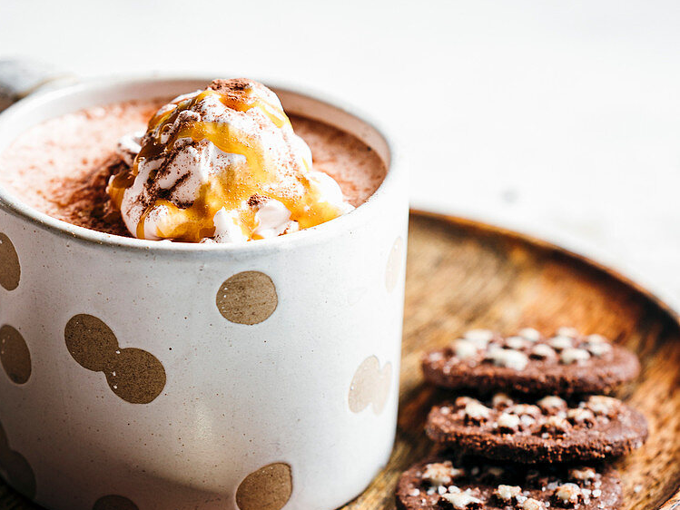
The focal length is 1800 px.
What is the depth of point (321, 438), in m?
0.40
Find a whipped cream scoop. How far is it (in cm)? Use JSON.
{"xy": [221, 171], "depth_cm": 38.0}
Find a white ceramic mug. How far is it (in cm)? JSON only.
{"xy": [173, 333], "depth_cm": 37.2}
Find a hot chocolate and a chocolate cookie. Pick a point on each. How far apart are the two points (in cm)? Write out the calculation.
Hot chocolate: at (96, 156), depth ~ 42.4 cm
Chocolate cookie: at (506, 504), depth ~ 39.4 cm
Offset in the image plane ~ 12.0 cm
Depth offset = 42.4 - 39.4 = 3.0 cm
Total distance = sqrt(offset in the image plane**2 + depth offset**2) = sqrt(12.0**2 + 3.0**2) = 12.4 cm
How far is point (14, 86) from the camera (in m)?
0.44
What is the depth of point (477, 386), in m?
0.43
